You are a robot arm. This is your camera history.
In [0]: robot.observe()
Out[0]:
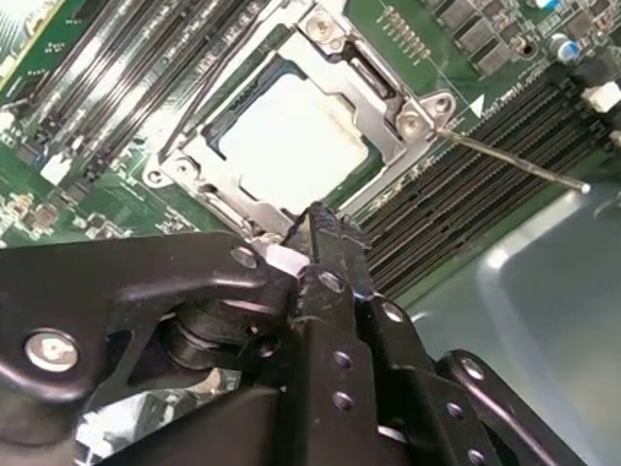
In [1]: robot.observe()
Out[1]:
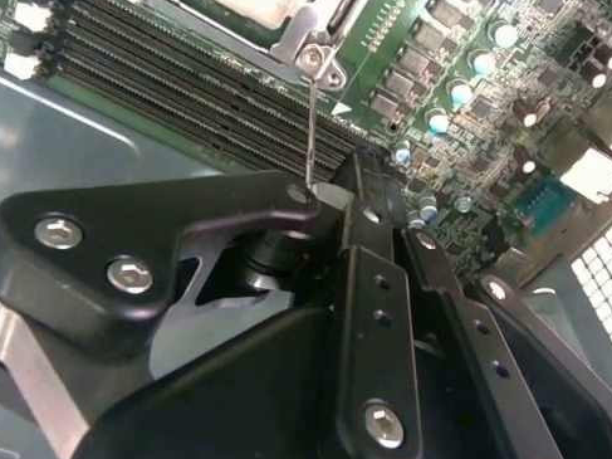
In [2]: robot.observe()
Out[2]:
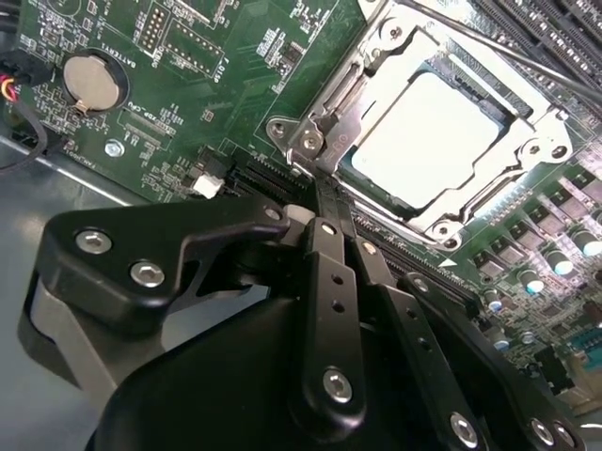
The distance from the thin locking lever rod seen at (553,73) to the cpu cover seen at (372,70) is 6.2 cm.
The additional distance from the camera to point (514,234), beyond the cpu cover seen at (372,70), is 3.6 cm.
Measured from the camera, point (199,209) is 9.5 cm away.
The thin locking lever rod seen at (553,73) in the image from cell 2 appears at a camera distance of 12.6 cm.
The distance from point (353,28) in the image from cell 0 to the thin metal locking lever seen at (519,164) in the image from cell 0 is 7.9 cm.
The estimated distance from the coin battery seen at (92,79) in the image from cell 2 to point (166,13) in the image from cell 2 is 3.6 cm.
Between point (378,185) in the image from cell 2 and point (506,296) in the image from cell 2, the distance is 9.5 cm.
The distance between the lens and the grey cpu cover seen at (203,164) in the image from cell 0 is 21.0 cm.
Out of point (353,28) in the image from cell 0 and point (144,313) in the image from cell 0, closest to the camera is point (144,313) in the image from cell 0.
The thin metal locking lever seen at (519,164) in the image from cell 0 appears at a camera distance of 21.8 cm.
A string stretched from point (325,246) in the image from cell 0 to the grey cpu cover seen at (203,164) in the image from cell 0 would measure 8.7 cm.
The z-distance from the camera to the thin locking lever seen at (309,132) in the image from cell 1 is 20.7 cm.
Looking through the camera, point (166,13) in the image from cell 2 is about 12.5 cm away.
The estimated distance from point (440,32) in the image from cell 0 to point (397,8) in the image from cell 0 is 1.7 cm.
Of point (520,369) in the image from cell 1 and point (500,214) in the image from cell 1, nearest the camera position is point (520,369) in the image from cell 1.
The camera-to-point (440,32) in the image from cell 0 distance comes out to 19.8 cm.
